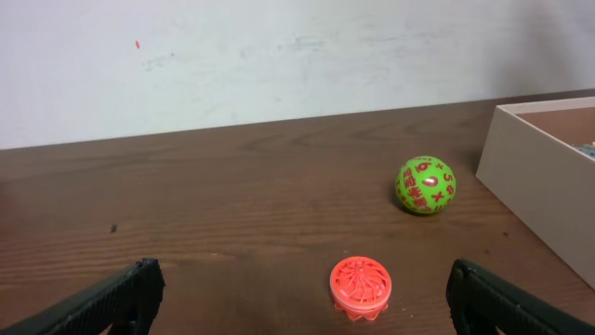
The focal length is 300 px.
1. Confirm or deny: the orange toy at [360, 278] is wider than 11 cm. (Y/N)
N
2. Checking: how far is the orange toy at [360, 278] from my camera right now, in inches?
Close to 10 in.
